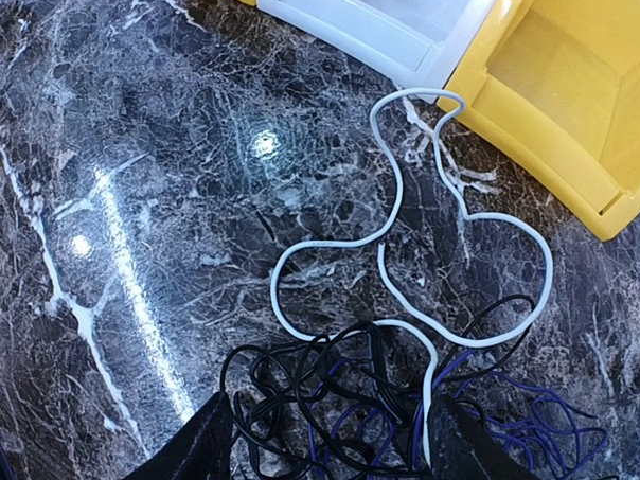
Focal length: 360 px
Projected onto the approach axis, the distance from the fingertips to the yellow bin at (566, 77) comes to 17 centimeters.
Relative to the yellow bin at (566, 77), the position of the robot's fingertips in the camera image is lower.
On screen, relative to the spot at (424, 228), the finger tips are lower.
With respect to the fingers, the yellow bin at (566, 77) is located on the right.
